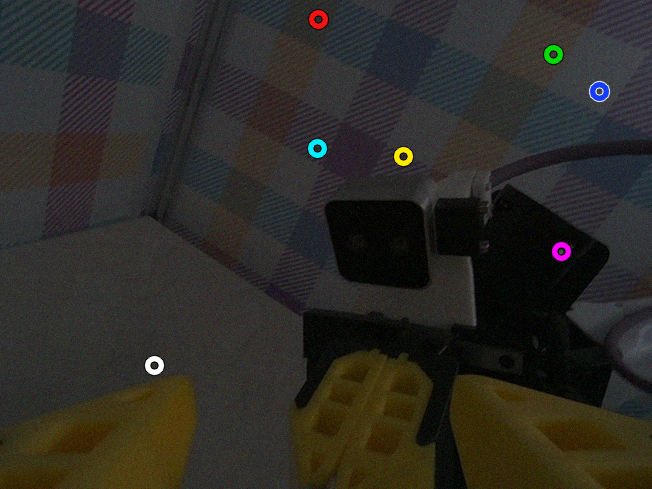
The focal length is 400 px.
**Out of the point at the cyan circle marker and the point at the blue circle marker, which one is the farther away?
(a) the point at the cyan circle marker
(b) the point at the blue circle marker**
(a)

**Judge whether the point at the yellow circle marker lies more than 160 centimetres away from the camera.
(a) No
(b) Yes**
(a)

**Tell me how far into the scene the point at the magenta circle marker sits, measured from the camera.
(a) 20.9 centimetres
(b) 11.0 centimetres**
(a)

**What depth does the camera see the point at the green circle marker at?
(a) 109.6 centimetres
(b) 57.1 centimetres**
(b)

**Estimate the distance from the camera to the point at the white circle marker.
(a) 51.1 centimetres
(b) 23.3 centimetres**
(a)

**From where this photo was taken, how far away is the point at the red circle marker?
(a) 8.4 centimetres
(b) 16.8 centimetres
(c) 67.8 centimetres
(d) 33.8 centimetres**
(c)

